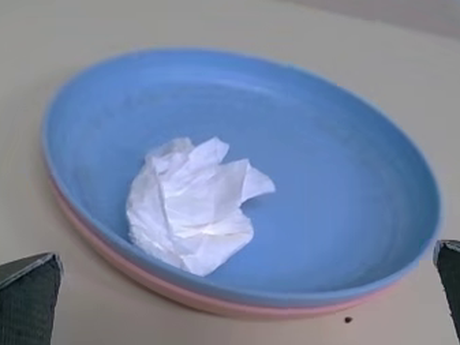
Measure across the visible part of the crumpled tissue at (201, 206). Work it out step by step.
Actual size ≈ 6.0 cm
Edge pixels: (139, 172), (252, 234)
Apparent size = √((252 − 139)² + (234 − 172)²) = 129 px
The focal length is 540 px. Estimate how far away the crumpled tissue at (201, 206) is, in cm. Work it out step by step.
Distance = focal length × actual size / apparent size = 540 × 6.0 / 129 = 25.1 cm
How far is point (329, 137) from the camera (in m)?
0.328
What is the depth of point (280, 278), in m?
0.243
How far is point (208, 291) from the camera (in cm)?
20.1
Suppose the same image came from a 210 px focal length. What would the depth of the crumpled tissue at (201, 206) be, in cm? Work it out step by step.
Distance = focal length × actual size / apparent size = 210 × 6.0 / 129 = 9.8 cm
